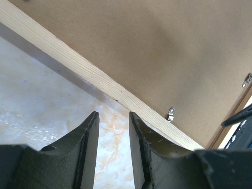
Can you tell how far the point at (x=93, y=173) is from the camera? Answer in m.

0.107 m or so.

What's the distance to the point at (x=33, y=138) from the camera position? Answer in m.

Maybe 0.150 m.

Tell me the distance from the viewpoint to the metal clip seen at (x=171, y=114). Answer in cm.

The depth is 21.1 cm.

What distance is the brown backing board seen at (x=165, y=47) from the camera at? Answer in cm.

About 18.3 cm.

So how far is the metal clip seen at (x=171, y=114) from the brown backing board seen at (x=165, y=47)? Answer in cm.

Approximately 8.0 cm.

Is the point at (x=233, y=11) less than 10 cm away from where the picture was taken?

no

